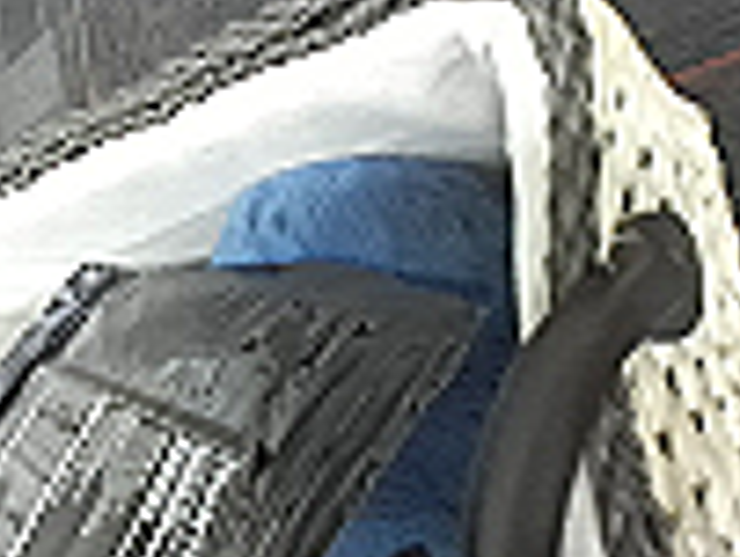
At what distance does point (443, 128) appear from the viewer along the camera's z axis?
19.8 centimetres

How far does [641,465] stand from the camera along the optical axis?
0.12 meters

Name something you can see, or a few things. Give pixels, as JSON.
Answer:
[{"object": "basket", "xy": [707, 406]}]

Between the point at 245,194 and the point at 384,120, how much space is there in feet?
0.20

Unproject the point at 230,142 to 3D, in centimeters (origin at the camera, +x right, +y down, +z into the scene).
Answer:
(-4.4, -4.2, 19.8)

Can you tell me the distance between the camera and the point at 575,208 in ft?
0.42

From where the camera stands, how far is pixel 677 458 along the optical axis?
0.14 metres

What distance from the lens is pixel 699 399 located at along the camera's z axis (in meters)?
0.16

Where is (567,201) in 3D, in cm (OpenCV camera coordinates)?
(3.9, -1.5, 12.9)

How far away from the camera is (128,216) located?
247 millimetres

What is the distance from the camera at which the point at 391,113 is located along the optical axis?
191 mm

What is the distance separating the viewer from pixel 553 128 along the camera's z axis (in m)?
0.13
